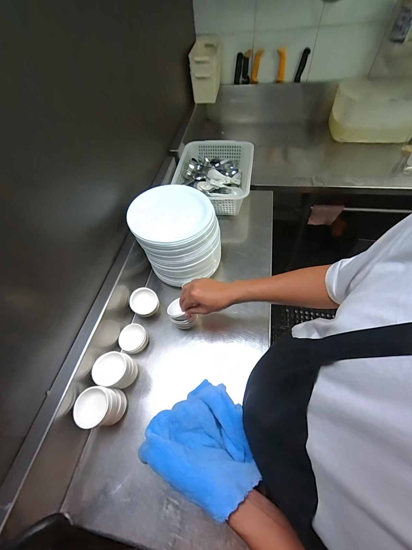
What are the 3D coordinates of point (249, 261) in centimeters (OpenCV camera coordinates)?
(14.8, -4.6, 78.6)

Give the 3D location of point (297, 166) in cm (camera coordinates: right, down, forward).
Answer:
(51.8, -61.4, 129.7)

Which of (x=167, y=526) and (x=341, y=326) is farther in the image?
(x=167, y=526)

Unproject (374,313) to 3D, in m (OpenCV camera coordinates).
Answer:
(0.176, 0.040, 0.240)

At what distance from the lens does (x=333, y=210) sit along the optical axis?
3.495 ft

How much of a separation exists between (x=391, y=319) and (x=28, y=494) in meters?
0.67

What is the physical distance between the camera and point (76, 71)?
82.0 centimetres

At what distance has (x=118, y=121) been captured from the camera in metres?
0.98

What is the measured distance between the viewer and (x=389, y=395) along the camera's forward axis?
0.657 feet

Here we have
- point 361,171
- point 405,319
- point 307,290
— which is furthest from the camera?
point 361,171

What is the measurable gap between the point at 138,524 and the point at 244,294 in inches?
18.95

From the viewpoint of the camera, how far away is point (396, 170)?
99.7cm

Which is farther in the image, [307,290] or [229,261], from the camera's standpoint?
[229,261]

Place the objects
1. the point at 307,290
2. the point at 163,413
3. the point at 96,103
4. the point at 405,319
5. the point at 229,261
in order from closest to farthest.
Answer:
the point at 405,319
the point at 163,413
the point at 307,290
the point at 229,261
the point at 96,103

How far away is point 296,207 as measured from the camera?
1.12 metres

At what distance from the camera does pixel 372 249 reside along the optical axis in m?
0.33

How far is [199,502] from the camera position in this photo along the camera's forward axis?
0.32 meters

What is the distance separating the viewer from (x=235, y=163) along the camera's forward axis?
1.04 m

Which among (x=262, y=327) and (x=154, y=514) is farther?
(x=262, y=327)

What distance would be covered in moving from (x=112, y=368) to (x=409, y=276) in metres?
0.54

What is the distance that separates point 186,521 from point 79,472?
0.802 feet

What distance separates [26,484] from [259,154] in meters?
1.50

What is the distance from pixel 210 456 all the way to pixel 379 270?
37.1 cm
